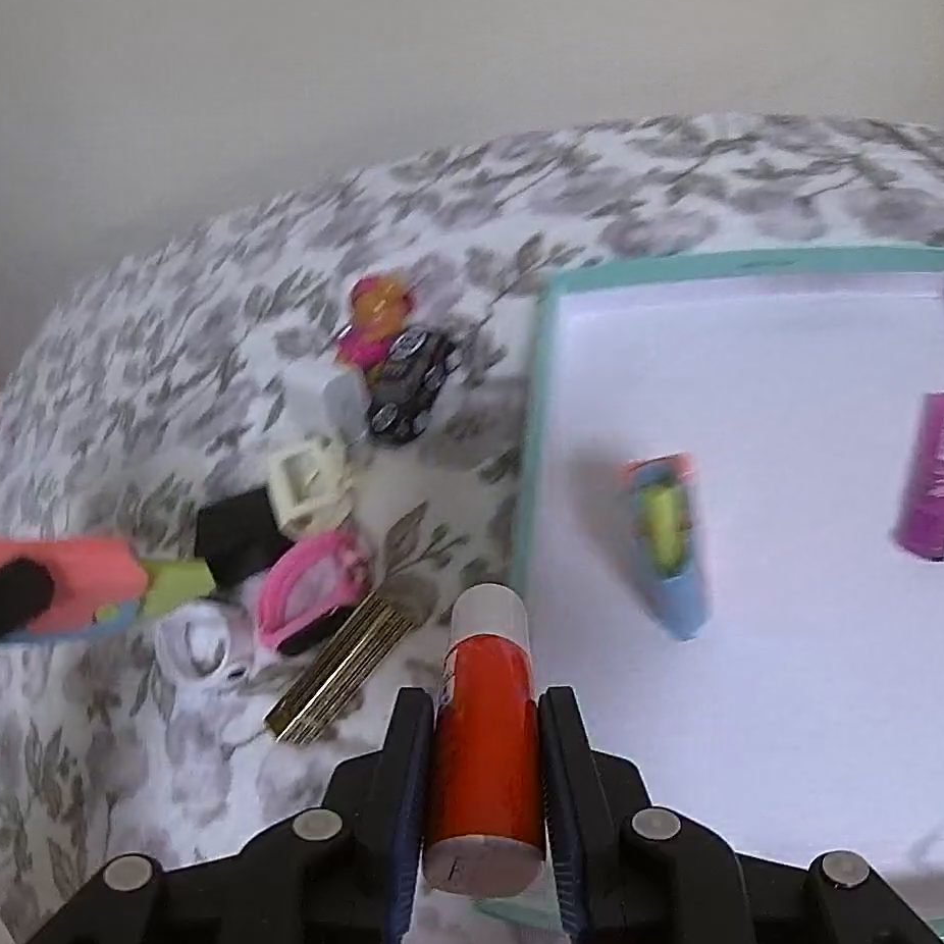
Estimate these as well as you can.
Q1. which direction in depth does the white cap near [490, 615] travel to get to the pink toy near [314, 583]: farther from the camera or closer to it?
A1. Farther

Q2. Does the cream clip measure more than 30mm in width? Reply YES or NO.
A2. YES

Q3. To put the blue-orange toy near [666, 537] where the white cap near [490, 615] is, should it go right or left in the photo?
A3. Left

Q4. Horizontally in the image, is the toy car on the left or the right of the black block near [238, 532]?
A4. Right

